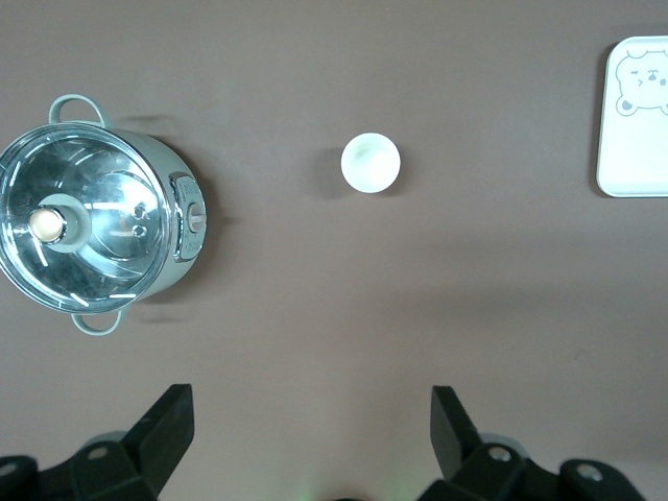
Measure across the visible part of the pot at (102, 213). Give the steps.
True size ≈ 26.2 cm
Edges: (18, 288), (162, 144)
Apparent size = √((162 - 18)² + (288 - 144)²) = 204 px
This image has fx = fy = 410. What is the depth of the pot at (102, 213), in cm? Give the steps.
Distance = focal length · true size / apparent size = 410 · 26.2 / 204 = 52.7 cm
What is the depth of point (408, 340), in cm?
65.1
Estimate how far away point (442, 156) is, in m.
0.605
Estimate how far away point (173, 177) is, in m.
0.525
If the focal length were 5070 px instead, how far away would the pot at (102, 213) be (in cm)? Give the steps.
Distance = focal length · true size / apparent size = 5070 · 26.2 / 204 = 651.1 cm
